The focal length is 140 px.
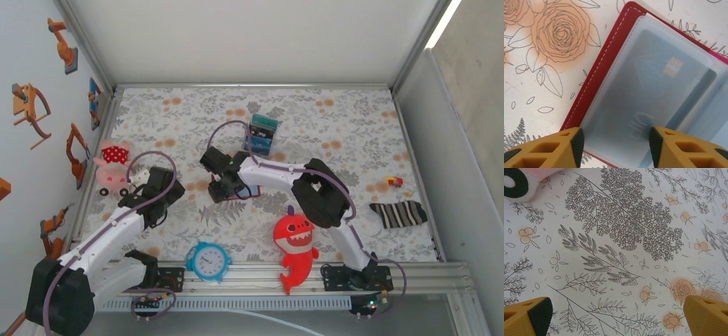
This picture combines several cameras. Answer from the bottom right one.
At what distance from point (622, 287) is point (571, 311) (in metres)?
0.060

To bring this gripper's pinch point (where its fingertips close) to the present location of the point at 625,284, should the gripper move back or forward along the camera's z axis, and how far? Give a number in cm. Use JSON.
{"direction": "forward", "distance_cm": 6.4}

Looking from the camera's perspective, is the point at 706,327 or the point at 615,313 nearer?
the point at 706,327

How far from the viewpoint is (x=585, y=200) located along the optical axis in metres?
0.163

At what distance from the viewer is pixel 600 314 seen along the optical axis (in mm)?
147

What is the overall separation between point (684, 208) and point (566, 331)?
0.207 m

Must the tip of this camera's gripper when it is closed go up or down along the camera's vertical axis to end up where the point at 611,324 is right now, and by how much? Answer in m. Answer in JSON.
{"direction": "down", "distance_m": 0.043}

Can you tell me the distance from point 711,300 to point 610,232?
11.5 cm

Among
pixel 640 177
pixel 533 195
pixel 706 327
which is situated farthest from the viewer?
pixel 640 177

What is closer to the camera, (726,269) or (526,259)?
(526,259)

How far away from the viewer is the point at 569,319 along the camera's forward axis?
0.141 meters

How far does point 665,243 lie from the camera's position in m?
0.175

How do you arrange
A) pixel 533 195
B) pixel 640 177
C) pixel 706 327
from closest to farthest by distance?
pixel 706 327, pixel 533 195, pixel 640 177

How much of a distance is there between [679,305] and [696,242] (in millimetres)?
85

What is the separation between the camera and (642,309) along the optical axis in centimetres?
15.7

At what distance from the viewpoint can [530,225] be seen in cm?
14.7

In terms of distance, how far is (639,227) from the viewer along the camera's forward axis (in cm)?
17.1

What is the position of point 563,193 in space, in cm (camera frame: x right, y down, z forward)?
(-5.9, -6.9, 15.9)

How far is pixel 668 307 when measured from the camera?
163 millimetres

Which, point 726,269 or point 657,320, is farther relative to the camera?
point 726,269

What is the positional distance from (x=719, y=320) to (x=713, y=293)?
14.3cm

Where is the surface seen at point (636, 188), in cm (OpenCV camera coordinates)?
(2.9, -8.2, 17.8)

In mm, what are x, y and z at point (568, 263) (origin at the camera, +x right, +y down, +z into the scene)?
(-50, 13, 149)

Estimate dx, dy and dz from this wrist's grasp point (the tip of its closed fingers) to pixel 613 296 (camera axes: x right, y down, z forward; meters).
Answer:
(-0.002, 0.015, 0.059)

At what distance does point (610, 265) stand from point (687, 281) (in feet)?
0.327

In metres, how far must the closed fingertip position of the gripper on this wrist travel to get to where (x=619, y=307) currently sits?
0.065

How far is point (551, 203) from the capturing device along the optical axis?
0.154 metres
